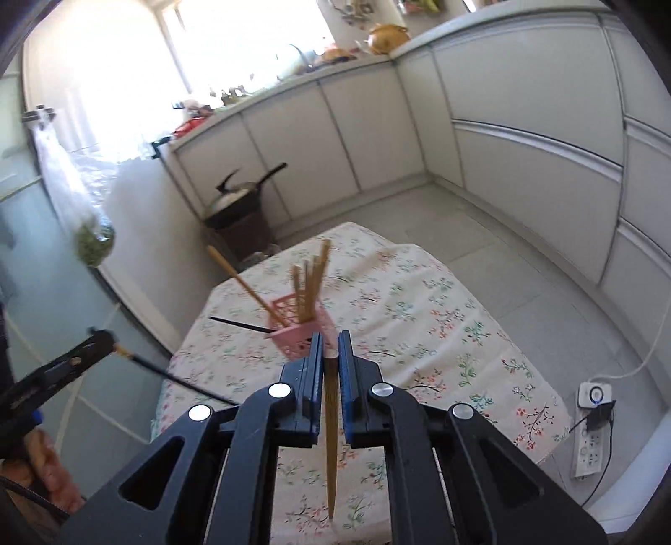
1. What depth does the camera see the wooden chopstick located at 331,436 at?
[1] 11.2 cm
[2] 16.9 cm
[1]
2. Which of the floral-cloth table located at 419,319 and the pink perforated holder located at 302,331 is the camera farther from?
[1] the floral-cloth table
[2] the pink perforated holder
[1]
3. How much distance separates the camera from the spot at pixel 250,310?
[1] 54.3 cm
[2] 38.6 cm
[1]
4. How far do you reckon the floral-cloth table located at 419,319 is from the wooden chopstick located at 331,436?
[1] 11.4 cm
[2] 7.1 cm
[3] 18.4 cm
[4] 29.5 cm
[4]
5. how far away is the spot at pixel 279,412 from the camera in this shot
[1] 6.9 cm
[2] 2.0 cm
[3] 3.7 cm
[1]
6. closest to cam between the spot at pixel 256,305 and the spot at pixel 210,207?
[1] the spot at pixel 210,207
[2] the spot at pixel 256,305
[2]
